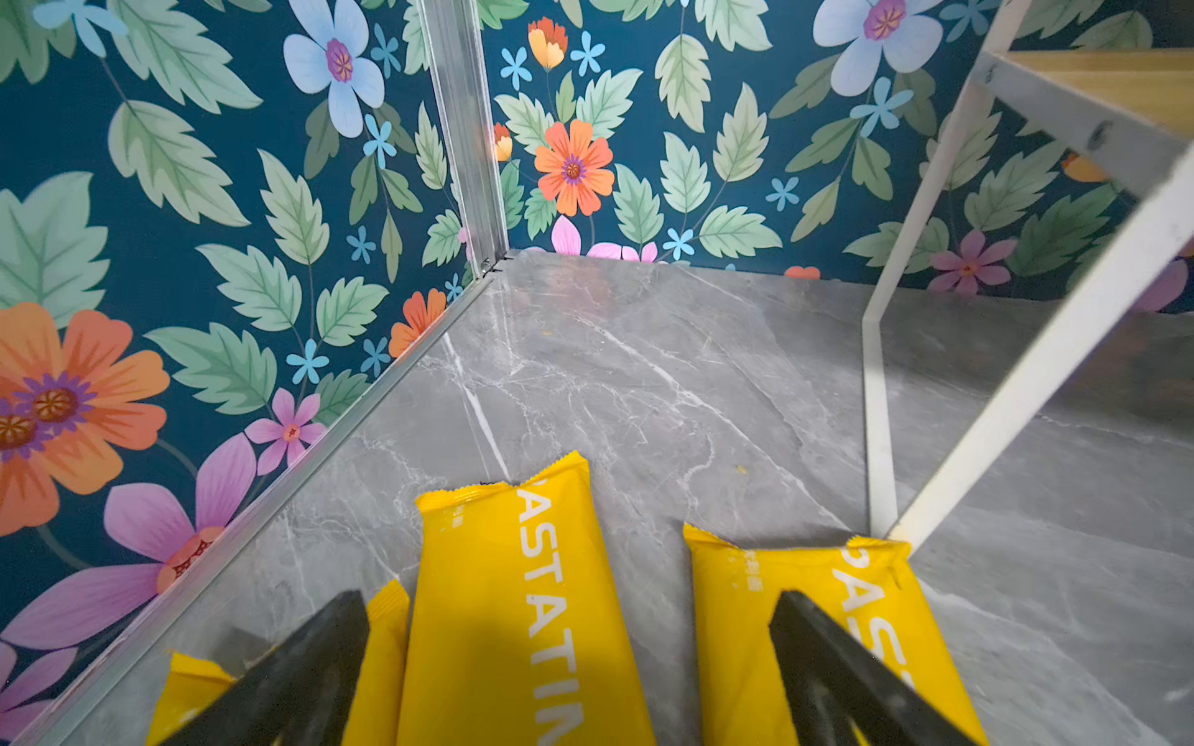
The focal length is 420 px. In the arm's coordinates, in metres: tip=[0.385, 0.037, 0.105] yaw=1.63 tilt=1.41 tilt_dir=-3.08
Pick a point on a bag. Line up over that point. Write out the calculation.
Bag: at (520, 664)
Where the gripper would land: (577, 722)
Error right in the picture ≈ -0.019 m
Error up in the picture ≈ 0.016 m
Picture right, in the arm's axes = (cos(yaw), sin(yaw)) = (cos(1.63), sin(1.63)) = (-0.059, 0.998)
Picture up, in the arm's axes = (-sin(yaw), cos(yaw)) = (-0.998, -0.059)
Move = error right × picture right + error up × picture up = -0.019 × (-0.059, 0.998) + 0.016 × (-0.998, -0.059) = (-0.015, -0.020) m
Goal = tip + move = (0.385, 0.037) + (-0.015, -0.020) = (0.370, 0.017) m
Length of the move = √((-0.015)² + (-0.020)²) = 0.025 m
Lined up before moving (within 0.02 m)? 0.025 ≥ 0.02, so no
